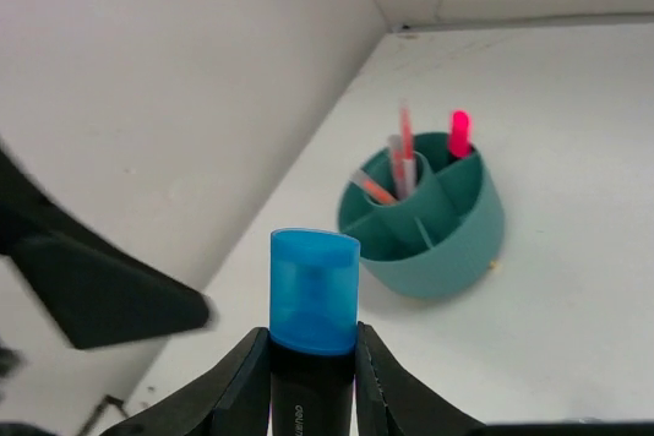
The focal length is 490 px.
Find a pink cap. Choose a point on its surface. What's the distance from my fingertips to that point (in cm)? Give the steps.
Where the fingertips would meet: pixel (314, 338), depth: about 14.9 cm
Pink cap: pixel (461, 121), depth: about 41.1 cm
Forward = object depth - fingertip depth = 41.1 - 14.9 = 26.2 cm
Right of the fingertips: about 11.5 cm
Down from the fingertips: about -15.0 cm
Straight-line distance = sqrt(forward^2 + right^2 + down^2) = sqrt(26.2^2 + 11.5^2 + (-15.0)^2) = 32.3 cm
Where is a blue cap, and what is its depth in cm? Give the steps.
Location: (314, 265)
Edges: (313, 354), (315, 230)
Apparent span = sqrt((315 - 313)^2 + (354 - 230)^2) = 124 px
True span: about 3.5 cm
Distance = focal length * true span / apparent span = 490 * 3.5 / 124 = 13.8 cm
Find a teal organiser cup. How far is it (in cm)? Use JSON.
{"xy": [431, 250], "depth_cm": 40.6}
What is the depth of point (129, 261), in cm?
18.9
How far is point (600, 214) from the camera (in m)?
0.439
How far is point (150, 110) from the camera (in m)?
0.609
